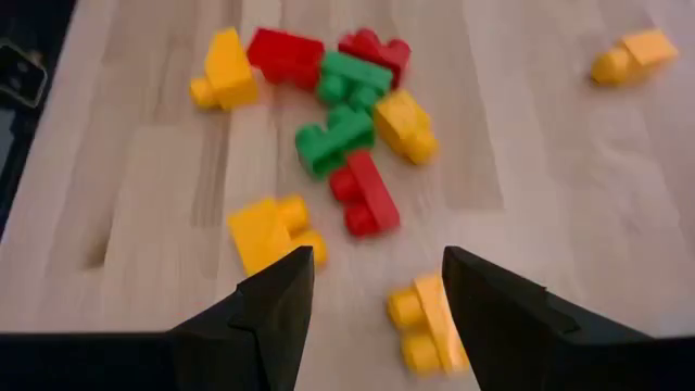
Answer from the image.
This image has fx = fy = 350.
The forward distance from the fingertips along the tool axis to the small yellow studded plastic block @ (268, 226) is 13.8 cm.
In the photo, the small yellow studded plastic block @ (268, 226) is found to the left of the gripper.
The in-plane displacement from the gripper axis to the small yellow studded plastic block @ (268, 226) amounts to 7.0 cm left and 5.5 cm down.
